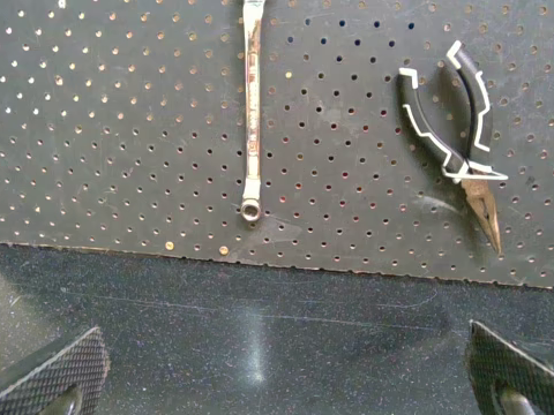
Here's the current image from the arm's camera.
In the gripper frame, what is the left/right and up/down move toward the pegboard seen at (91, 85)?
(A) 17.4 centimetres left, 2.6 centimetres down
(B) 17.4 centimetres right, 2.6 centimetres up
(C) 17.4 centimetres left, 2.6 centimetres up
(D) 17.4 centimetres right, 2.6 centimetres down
C
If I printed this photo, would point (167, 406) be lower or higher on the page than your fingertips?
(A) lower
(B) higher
A
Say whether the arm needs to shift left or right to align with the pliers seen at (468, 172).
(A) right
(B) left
A
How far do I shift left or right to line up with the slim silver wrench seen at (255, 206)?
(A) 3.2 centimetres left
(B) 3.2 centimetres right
A
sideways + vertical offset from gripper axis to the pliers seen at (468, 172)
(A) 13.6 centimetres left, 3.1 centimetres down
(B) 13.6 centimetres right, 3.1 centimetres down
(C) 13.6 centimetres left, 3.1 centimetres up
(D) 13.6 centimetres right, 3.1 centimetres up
B
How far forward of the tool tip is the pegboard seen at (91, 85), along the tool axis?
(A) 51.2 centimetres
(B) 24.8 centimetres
B
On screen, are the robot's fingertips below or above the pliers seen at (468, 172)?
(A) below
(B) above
A
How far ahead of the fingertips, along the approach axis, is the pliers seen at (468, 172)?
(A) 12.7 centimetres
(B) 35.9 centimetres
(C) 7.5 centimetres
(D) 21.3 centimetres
D
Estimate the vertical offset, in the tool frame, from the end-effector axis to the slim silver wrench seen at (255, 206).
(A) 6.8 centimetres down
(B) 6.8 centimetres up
A
